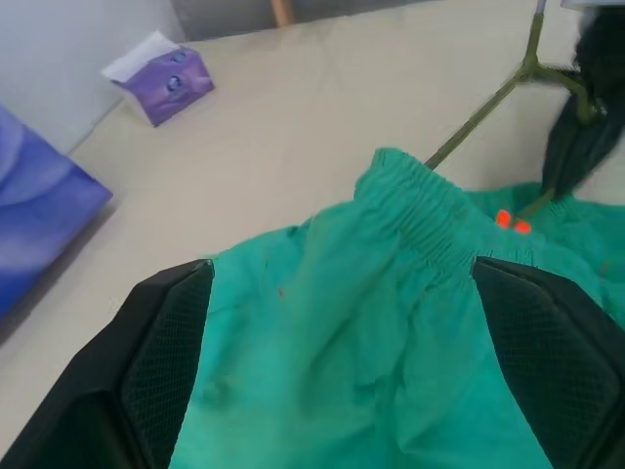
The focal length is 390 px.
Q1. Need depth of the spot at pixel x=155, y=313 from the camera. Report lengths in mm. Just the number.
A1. 70

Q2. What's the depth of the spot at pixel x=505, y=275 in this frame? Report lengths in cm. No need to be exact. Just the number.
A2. 9

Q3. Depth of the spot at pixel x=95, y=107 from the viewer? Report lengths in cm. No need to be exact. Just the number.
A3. 63

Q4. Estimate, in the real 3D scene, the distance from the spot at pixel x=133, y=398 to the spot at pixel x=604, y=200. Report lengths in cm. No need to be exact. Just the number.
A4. 31

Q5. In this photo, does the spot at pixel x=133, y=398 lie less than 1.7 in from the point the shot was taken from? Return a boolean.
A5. False

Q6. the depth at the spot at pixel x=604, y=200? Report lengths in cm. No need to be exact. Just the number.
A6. 26

